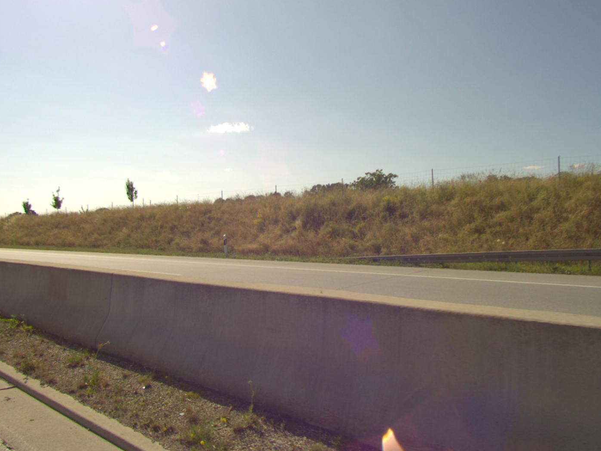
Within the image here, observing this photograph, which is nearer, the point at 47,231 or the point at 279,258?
the point at 279,258

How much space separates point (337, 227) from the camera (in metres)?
23.1

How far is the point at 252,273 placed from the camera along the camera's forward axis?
1272cm

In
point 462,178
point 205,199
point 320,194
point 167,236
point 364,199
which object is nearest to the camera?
point 462,178

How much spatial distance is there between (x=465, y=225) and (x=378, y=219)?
14.0 ft

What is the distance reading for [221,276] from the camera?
12.1m

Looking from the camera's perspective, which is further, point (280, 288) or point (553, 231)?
point (553, 231)

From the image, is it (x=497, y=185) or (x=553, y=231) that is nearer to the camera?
(x=553, y=231)

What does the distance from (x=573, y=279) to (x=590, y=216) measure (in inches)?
304

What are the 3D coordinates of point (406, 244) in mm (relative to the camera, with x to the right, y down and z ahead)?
(4665, 827, 19569)

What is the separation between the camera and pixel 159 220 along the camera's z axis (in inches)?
1326

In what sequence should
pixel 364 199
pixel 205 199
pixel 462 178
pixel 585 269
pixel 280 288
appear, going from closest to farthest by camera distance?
pixel 280 288, pixel 585 269, pixel 462 178, pixel 364 199, pixel 205 199

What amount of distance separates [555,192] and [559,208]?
3.77 ft

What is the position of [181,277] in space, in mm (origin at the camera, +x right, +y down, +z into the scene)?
(-3310, 1390, 11673)

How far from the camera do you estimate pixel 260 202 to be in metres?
29.9

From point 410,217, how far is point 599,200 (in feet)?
23.6

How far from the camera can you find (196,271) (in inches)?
541

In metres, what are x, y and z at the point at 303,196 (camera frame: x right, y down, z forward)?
(0.12, -1.77, 27.34)

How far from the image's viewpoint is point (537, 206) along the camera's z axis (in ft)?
61.4

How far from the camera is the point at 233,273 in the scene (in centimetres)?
1291

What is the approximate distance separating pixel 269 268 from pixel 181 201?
80.0 feet

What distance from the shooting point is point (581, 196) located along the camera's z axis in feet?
58.9

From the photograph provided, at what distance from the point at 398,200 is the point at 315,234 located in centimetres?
467
